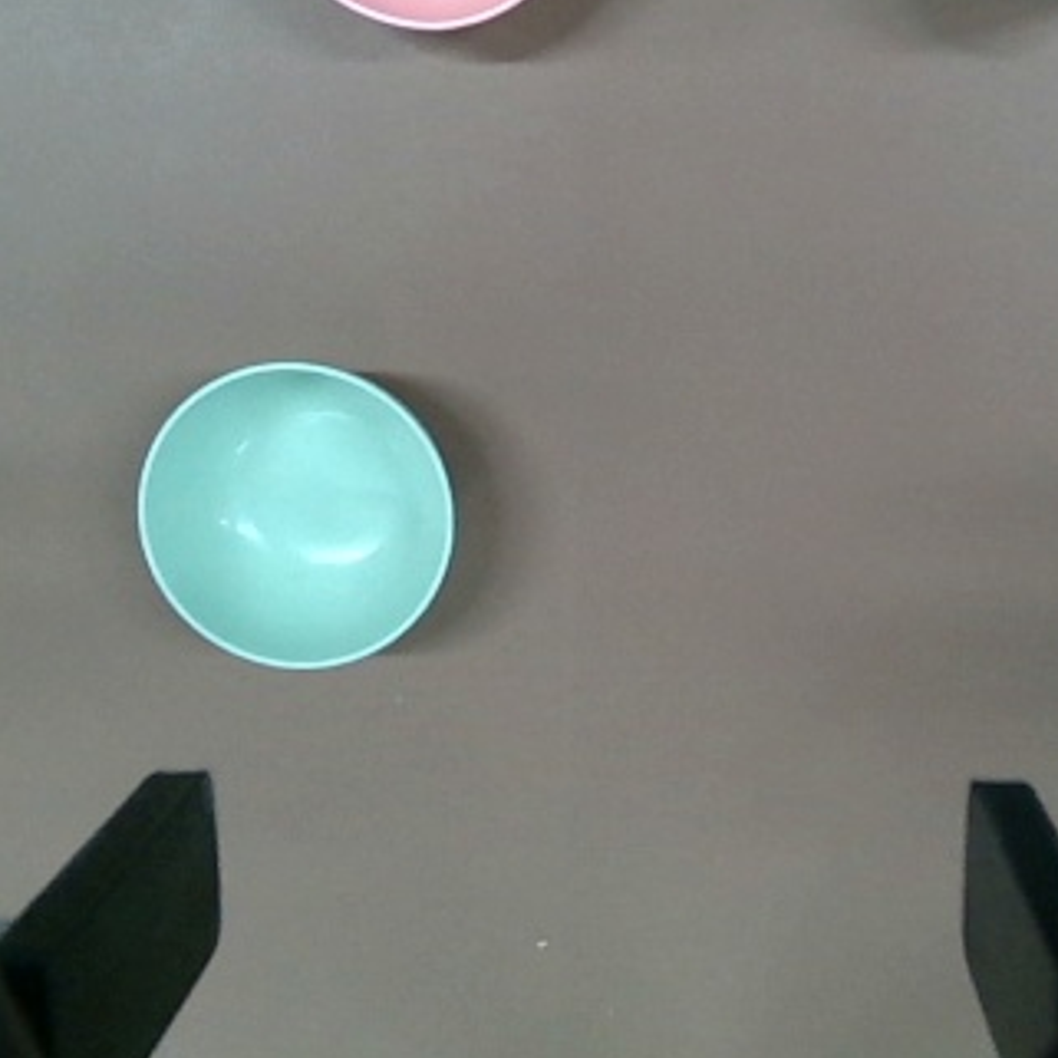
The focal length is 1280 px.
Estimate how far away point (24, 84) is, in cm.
57.2
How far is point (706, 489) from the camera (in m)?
0.599
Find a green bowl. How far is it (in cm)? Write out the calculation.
Position in the image: (298, 512)
Opposite edges: (136, 515), (456, 515)
Span in pixels = 456 - 136 = 320 px
Real span ~ 13.8 cm
Distance from the camera = focal length * real span / span in pixels = 1280 * 13.8 / 320 = 55.2 cm
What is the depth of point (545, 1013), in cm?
63.7
